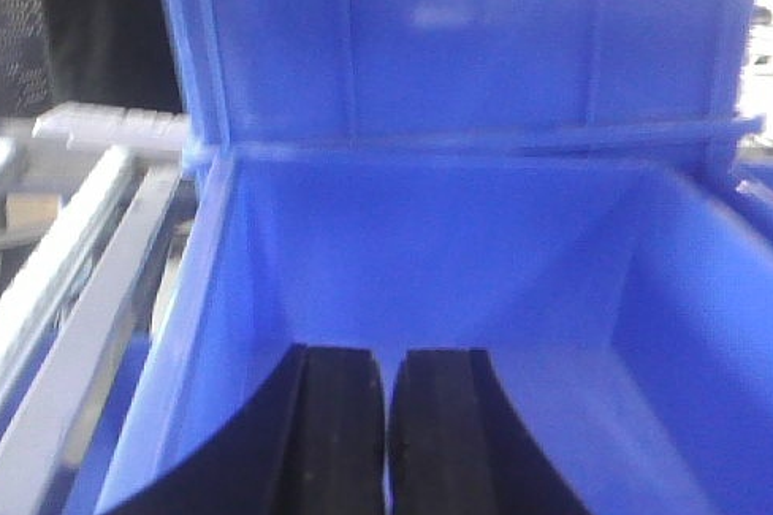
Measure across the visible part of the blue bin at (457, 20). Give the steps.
True span: about 42.6 cm
Endpoints: (172, 30), (750, 10)
Span in the image = sqrt((750 - 172)^2 + (30 - 10)^2) = 578 px
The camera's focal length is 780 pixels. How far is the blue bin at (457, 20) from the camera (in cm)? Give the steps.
Distance from the camera = focal length * true span / span in the image = 780 * 42.6 / 578 = 57.5 cm
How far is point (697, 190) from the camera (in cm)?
54.7
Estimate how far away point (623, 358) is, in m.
0.637
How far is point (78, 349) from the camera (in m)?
0.572
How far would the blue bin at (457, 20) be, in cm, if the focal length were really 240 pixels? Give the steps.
Distance from the camera = focal length * true span / span in the image = 240 * 42.6 / 578 = 17.7 cm
